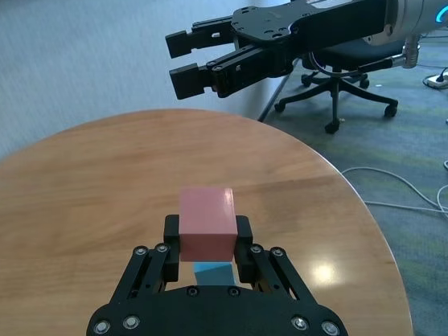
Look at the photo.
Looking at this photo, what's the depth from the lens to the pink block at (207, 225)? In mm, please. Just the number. 159
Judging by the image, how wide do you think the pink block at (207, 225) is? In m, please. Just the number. 0.029
